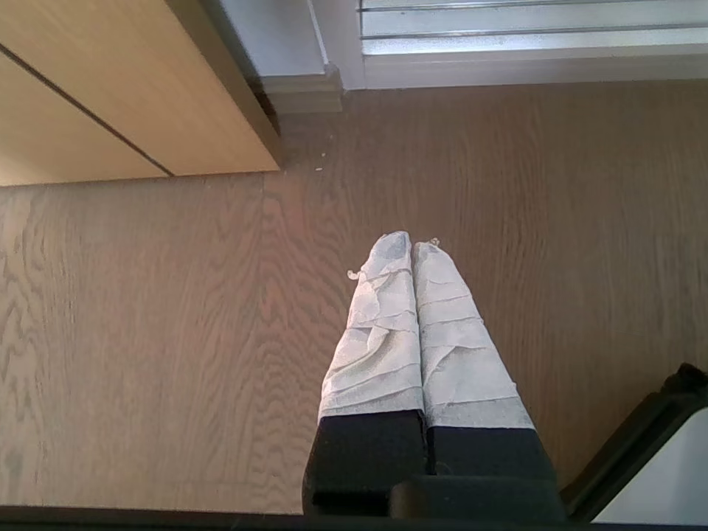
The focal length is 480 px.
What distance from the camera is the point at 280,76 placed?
642 millimetres

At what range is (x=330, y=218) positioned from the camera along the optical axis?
67.8 centimetres

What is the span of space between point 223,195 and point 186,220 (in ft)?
0.212

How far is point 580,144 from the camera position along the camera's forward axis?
2.190ft

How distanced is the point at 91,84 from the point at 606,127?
63.7 cm

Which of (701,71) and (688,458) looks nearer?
(688,458)

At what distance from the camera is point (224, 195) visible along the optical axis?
69.5 cm

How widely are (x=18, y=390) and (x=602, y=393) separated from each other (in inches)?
31.01

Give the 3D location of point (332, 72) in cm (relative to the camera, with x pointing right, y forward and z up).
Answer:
(-2.9, 64.6, 25.7)

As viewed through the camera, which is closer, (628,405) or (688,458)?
(688,458)

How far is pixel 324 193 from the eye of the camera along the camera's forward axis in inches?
26.99

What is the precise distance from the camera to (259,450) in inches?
24.66

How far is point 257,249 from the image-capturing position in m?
0.676

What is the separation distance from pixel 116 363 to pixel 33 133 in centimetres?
30.9

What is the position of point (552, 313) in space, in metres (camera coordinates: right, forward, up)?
(0.262, 0.630, -0.063)

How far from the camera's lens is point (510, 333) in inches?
24.78

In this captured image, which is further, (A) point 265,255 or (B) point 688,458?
(A) point 265,255

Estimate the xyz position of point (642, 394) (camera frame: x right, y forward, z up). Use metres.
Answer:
(0.367, 0.601, -0.163)

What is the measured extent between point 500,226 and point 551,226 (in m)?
0.068

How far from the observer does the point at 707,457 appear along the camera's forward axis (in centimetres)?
36.3

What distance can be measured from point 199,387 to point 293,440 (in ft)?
0.476
